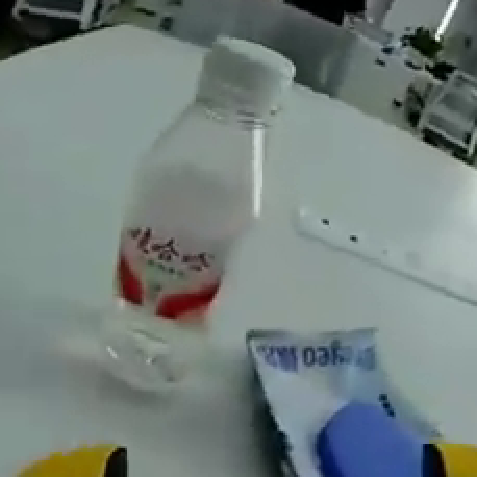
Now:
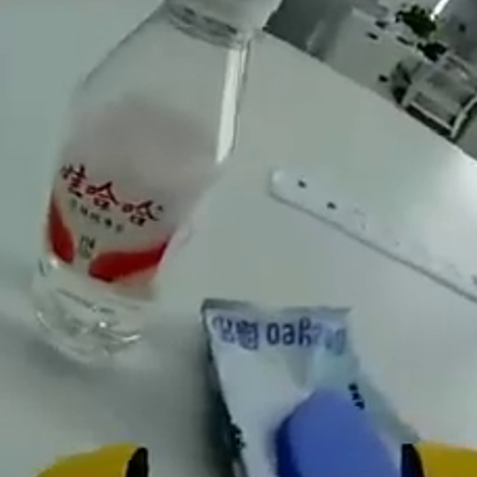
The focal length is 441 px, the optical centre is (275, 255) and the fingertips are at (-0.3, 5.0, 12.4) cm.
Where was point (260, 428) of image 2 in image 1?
[303, 434]
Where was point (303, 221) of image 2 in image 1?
[330, 255]
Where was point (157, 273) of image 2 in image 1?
[209, 310]
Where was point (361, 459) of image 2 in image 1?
[393, 456]
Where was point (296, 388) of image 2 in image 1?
[333, 400]
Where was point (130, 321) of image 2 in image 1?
[189, 352]
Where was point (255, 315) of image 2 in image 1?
[292, 341]
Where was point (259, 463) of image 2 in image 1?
[304, 461]
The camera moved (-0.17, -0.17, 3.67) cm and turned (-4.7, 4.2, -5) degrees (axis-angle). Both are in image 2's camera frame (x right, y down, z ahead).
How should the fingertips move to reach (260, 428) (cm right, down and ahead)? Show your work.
Same point in image 1: (303, 434)
Lens distortion: too large to triangulate
Depth by eye: about 18.2 cm
Right of the camera: about -0.6 cm
Down from the camera: about 7.6 cm
From the fingertips = (right, down, depth) - fingertips = (-0.6, 7.6, 18.2) - (-0.3, 5.0, 12.4) = (-0.3, 2.6, 5.8) cm
Would the fingertips close on that exact spot? no
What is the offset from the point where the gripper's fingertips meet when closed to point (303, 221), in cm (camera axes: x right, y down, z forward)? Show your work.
Same point in image 1: (330, 255)
Lens distortion: small
With the camera's turn undone = (330, 255) rotated by (4.7, -4.2, 5) degrees = (299, 222)
Disparity in x = 299 - 303 = -4 px, too small to triangulate
Depth by eye: about 36.5 cm
Right of the camera = (x - centre x) * depth / focal length = (303 - 275) * 36.5 / 441 = 2.3 cm
Down from the camera = (y - centre y) * depth / focal length = (221 - 255) * 36.5 / 441 = -2.8 cm
From the fingertips = (right, down, depth) - fingertips = (2.3, -2.8, 36.5) - (-0.3, 5.0, 12.4) = (2.6, -7.8, 24.1) cm
Would the fingertips close on that exact spot? no
